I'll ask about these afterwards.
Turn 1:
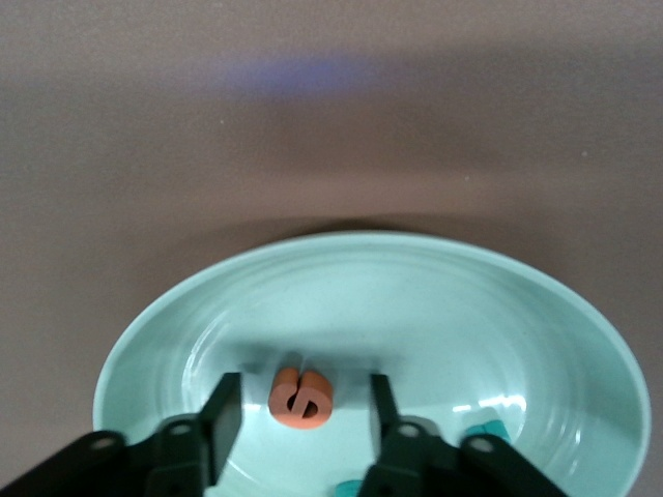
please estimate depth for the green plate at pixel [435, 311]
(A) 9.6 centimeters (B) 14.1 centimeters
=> (B) 14.1 centimeters
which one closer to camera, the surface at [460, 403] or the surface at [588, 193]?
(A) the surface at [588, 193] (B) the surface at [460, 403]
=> (A) the surface at [588, 193]
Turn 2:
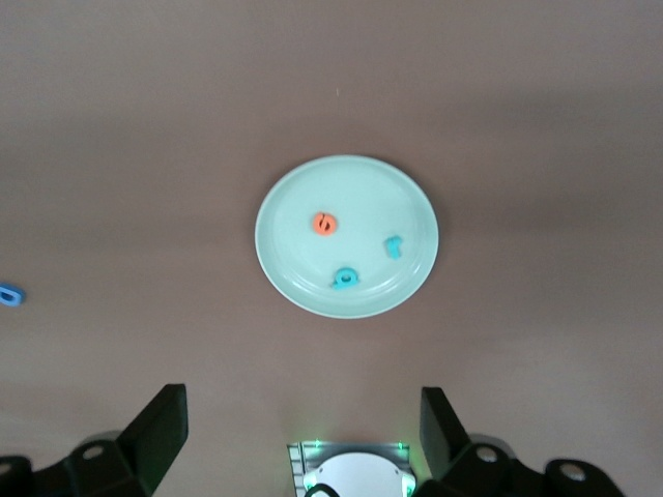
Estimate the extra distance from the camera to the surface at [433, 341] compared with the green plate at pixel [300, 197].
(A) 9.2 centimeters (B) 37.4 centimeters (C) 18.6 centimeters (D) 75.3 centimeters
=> (A) 9.2 centimeters
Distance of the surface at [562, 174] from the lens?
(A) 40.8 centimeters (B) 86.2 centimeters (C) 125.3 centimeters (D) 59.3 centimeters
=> (A) 40.8 centimeters
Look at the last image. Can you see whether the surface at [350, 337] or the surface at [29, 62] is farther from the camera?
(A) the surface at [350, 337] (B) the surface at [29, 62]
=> (A) the surface at [350, 337]
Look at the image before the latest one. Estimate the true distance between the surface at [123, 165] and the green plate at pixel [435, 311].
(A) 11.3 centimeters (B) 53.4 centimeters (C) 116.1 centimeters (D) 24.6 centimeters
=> (A) 11.3 centimeters
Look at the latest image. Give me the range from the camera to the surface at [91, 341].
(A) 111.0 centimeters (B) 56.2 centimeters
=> (B) 56.2 centimeters
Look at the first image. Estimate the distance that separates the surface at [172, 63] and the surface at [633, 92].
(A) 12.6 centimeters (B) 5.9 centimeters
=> (A) 12.6 centimeters
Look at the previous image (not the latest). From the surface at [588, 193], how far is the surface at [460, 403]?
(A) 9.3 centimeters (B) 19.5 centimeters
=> (A) 9.3 centimeters
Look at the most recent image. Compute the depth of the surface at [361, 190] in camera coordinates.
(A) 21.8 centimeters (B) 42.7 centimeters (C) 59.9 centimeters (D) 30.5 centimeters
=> (B) 42.7 centimeters
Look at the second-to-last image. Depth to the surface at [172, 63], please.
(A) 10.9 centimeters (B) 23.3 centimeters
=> (A) 10.9 centimeters
